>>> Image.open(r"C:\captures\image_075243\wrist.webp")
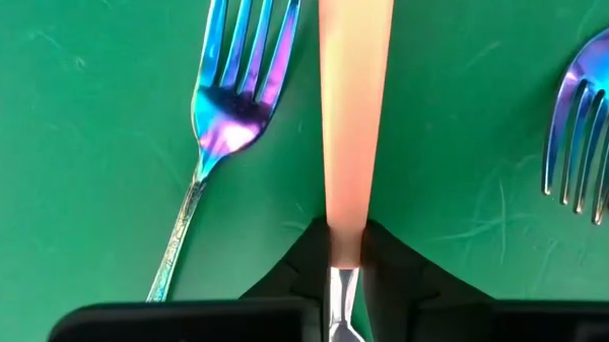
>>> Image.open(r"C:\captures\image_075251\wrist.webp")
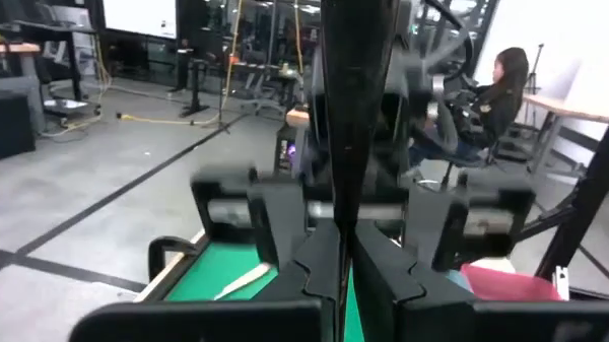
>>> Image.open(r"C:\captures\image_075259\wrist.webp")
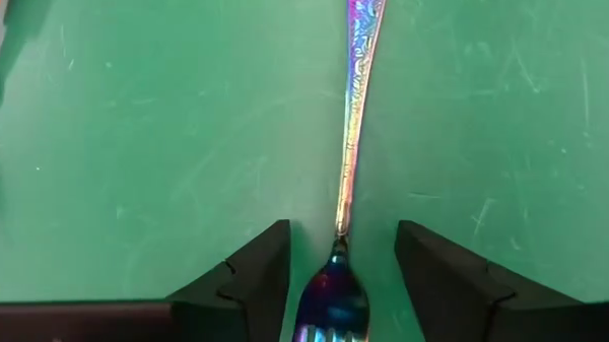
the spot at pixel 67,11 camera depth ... 5.1 inches
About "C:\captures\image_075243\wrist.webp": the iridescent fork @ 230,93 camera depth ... 3.8 inches
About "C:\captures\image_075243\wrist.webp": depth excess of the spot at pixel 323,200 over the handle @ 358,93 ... 1.1 inches
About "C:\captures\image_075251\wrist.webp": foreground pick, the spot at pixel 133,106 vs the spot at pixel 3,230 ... The spot at pixel 3,230
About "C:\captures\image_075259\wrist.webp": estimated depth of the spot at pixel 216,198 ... 4.3 inches
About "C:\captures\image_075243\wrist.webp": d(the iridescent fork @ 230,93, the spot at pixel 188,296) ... 3.0 inches
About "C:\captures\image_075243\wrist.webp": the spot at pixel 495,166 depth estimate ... 3.8 inches
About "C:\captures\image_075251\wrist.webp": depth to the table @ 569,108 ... 118.7 inches
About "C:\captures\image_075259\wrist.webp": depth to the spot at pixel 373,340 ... 3.7 inches
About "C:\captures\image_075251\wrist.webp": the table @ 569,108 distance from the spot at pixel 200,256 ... 144.5 inches
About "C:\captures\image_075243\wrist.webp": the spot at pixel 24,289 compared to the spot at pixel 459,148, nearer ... The spot at pixel 459,148
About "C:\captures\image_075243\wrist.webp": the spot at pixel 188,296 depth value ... 4.7 inches
